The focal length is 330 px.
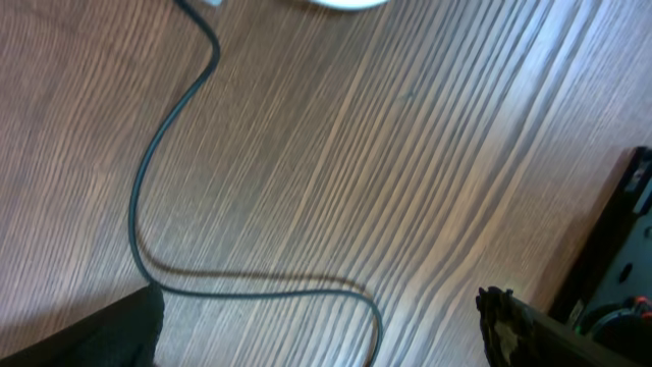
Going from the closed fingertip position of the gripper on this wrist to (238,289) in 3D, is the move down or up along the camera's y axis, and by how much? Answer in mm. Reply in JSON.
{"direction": "down", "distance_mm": 41}

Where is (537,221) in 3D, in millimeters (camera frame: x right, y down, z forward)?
(169, 31, 258)

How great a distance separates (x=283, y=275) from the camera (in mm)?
240

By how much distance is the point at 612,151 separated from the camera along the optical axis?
0.254 metres

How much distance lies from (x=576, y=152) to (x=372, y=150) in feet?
0.528

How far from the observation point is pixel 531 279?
268 mm

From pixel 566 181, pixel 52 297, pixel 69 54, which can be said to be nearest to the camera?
pixel 69 54

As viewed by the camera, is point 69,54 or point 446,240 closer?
point 69,54

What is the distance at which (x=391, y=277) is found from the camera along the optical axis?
9.89 inches

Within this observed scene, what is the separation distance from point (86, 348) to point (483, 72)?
0.254 metres

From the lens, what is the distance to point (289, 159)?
22.4 cm

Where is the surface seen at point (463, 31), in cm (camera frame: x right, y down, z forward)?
(9.5, -10.3, 22.2)

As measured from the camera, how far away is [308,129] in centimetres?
22.2

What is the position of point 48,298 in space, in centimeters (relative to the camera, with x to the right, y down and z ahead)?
(-18.6, 7.8, 22.2)

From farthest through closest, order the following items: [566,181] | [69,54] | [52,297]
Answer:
[566,181] → [52,297] → [69,54]

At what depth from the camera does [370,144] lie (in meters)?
0.229

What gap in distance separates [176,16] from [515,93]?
0.765 ft

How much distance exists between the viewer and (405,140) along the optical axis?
0.232 metres

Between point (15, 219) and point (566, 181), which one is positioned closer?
point (15, 219)

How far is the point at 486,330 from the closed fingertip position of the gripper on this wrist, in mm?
47

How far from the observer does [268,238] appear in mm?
233

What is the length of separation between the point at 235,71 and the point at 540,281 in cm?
28.6

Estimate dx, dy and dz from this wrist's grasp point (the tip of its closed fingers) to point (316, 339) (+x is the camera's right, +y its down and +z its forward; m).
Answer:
(-0.005, 0.086, 0.159)

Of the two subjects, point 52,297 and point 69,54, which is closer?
point 69,54

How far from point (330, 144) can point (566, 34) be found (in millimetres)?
186

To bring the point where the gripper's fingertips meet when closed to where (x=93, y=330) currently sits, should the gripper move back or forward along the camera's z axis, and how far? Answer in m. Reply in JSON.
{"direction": "back", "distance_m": 0.028}

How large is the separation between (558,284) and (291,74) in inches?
10.74
